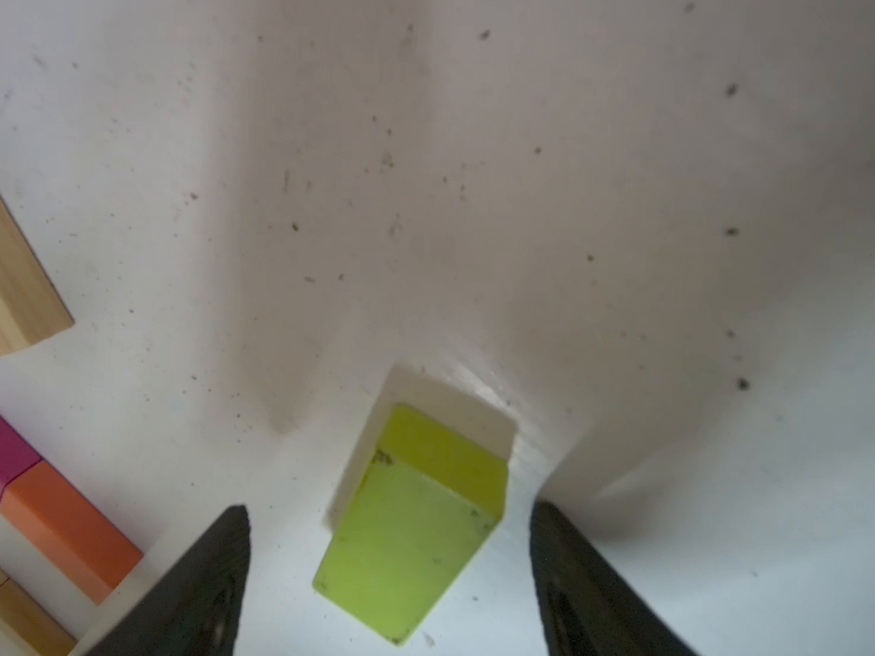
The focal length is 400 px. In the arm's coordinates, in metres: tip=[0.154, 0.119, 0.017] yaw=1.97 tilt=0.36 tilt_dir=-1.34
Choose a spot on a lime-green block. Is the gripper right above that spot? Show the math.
Lime-green block: pixel (411, 529)
Spot straight below the gripper: (388, 527)
Error right in the image ~ 0.006 m
Error up in the image ~ 0.002 m
Image right, in the arm's axes = (cos(yaw), sin(yaw)) = (cos(1.97), sin(1.97)) = (-0.389, 0.921)
Image up, in the arm's axes = (-sin(yaw), cos(yaw)) = (-0.921, -0.389)
Move = error right * image right + error up * image up = 0.006 * (-0.389, 0.921) + 0.002 * (-0.921, -0.389) = (-0.004, 0.005) m
New position = tip + move = (0.154, 0.119) + (-0.004, 0.005) = (0.150, 0.124) m
Length of the move = sqrt((-0.004)**2 + 0.005**2) = 0.006 m
Lined up (within 0.02 m)? 0.006 < 0.02, so yes
